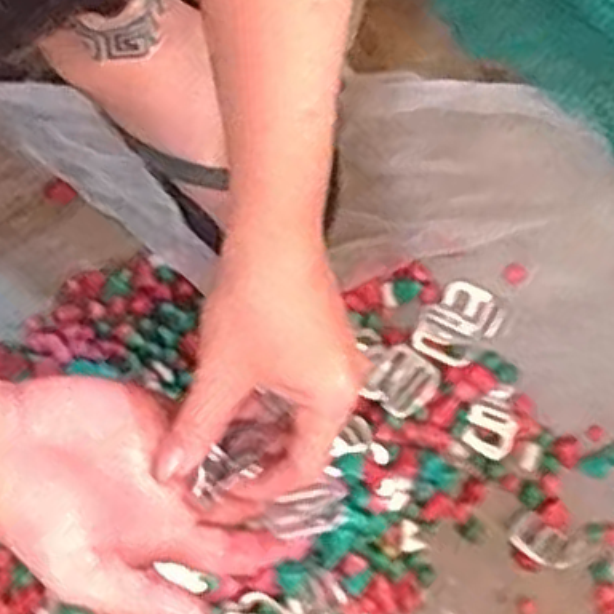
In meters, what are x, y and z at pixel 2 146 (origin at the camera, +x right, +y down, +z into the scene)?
(-0.164, -0.087, 0.554)

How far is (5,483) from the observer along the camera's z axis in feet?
1.320

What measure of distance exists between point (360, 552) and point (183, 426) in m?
0.148

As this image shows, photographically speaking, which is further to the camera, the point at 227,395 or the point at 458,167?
the point at 458,167

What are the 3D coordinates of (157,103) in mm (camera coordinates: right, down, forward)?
(-79, -108, 535)

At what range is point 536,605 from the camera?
55.4 centimetres

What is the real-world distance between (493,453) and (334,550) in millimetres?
99

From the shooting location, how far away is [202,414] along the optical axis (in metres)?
0.448

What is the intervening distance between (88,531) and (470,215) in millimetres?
269

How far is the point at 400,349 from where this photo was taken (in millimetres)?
557

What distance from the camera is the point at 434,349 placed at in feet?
1.830

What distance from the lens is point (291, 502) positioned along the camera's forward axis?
0.469m

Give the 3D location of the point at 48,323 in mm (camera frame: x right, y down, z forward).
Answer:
(-143, 9, 578)

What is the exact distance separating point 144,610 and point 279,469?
0.301 ft

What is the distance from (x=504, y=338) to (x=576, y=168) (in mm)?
103

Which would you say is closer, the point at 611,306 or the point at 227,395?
the point at 227,395

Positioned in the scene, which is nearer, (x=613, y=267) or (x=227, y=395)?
(x=227, y=395)

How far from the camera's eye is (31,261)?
58.6cm

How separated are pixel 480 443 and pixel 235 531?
154 mm

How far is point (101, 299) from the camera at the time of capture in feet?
1.886

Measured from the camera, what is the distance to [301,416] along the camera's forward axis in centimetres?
44.2
